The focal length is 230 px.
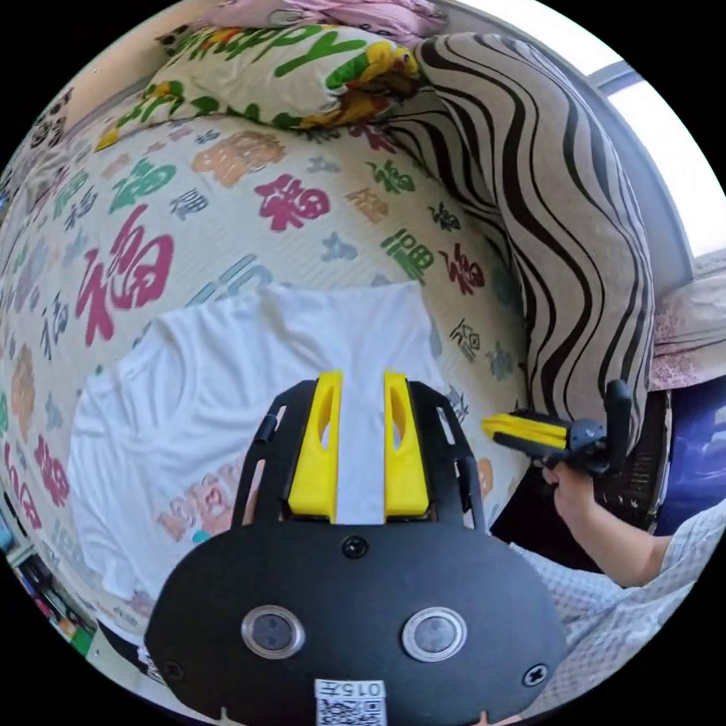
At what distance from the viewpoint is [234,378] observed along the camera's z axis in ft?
0.870

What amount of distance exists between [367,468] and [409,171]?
2.057 ft

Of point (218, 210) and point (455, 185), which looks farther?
point (455, 185)

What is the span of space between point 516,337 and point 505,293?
4.37 inches

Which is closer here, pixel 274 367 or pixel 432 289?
pixel 274 367

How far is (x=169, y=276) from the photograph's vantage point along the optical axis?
0.243 metres

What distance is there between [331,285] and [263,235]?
135 millimetres

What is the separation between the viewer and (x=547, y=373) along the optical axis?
35.2 centimetres

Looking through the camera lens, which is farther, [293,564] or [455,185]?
[455,185]

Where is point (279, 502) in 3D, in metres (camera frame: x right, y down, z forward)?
(-0.025, 0.042, 0.059)

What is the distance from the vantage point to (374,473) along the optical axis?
1.009ft

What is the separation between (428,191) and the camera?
44.1 cm

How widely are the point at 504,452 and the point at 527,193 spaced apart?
0.483m

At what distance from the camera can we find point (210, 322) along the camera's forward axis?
10.27 inches

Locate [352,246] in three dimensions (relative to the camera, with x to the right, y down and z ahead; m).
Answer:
(-0.017, -0.190, 0.348)

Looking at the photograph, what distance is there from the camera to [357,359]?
12.78 inches

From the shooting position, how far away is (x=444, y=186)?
17.84 inches

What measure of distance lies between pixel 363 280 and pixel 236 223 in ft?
0.738

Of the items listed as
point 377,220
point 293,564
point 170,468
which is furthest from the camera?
point 377,220

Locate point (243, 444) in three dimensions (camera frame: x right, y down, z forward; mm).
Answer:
(-151, 102, 255)

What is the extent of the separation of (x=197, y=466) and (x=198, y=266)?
27.4 centimetres

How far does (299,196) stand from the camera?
327mm

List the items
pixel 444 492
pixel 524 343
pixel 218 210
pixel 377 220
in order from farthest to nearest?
1. pixel 524 343
2. pixel 377 220
3. pixel 218 210
4. pixel 444 492
